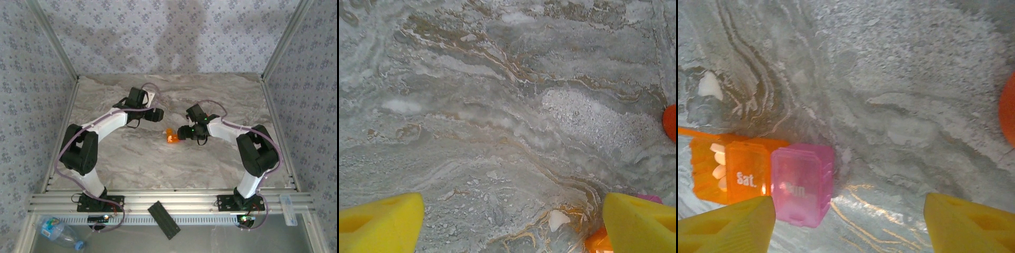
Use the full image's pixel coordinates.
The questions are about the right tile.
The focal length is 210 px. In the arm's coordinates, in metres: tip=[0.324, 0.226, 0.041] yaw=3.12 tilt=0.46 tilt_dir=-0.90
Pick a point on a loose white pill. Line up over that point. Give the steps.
Loose white pill: pixel (718, 172)
Spot straight below the gripper: (862, 184)
Gap right in the image: about -0.089 m
Gap up in the image: about 0.005 m
Image right, in the arm's axes = (cos(yaw), sin(yaw)) = (cos(3.12), sin(3.12)) = (-1.000, 0.022)
Image up, in the arm's axes = (-sin(yaw), cos(yaw)) = (-0.022, -1.000)
Move = gap right * image right + gap up * image up = -0.089 * (-1.000, 0.022) + 0.005 * (-0.022, -1.000) = (0.089, -0.007) m
New position = tip + move = (0.324, 0.226) + (0.089, -0.007) = (0.413, 0.219) m
Length of the move = sqrt(0.089^2 + (-0.007)^2) = 0.089 m
Lined up before moving (within 0.02 m)? 0.089 >= 0.02, so no
